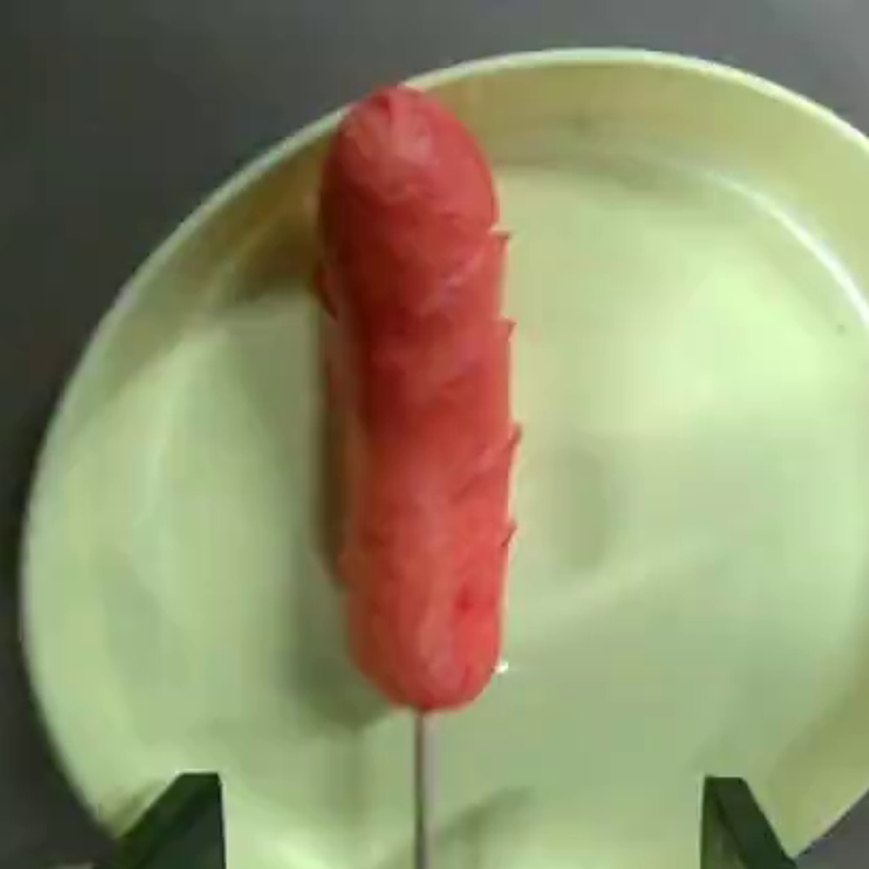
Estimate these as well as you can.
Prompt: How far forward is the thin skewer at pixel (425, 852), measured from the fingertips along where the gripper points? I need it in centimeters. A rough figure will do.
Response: 2

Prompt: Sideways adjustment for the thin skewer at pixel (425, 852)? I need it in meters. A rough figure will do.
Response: left: 0.01

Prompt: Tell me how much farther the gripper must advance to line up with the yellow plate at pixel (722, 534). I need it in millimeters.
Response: 26

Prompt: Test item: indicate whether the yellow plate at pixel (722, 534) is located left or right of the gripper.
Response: right

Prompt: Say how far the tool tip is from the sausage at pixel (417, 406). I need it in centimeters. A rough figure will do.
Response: 7

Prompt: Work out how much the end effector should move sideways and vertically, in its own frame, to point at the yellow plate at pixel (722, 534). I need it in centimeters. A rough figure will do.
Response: right: 5; up: 5

